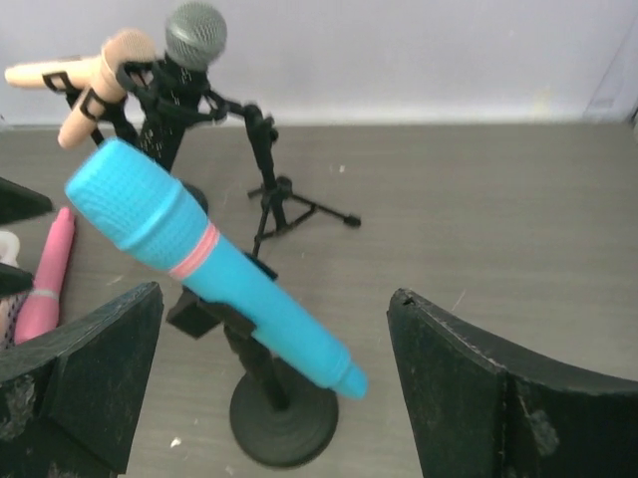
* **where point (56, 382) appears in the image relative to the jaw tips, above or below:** below
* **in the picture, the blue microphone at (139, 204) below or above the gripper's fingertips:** above
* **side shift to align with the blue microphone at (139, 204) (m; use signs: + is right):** -0.061
